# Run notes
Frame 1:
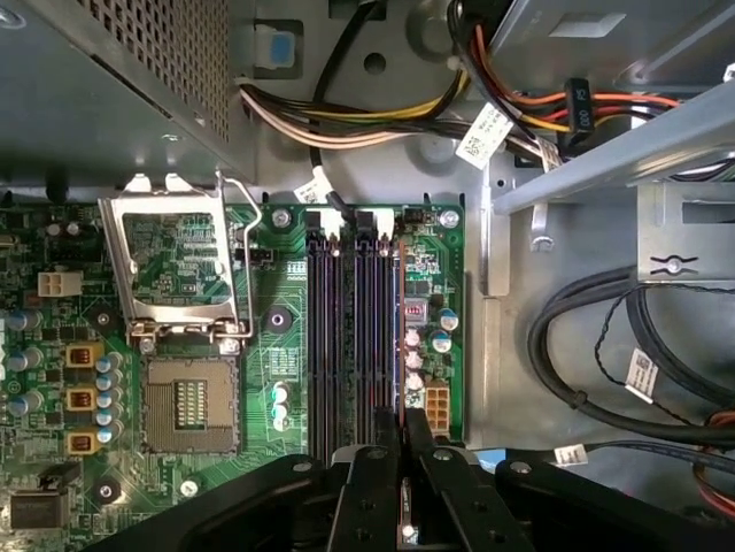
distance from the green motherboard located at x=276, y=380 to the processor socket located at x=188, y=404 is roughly 0.039 m
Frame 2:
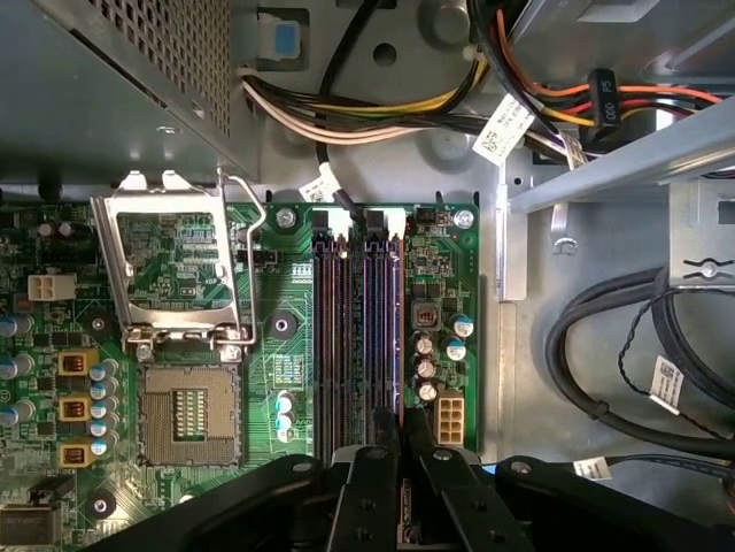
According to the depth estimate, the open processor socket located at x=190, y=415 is 0.186 m from the camera.
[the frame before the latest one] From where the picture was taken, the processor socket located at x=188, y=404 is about 0.197 m away.
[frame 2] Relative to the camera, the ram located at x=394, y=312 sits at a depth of 0.172 m.
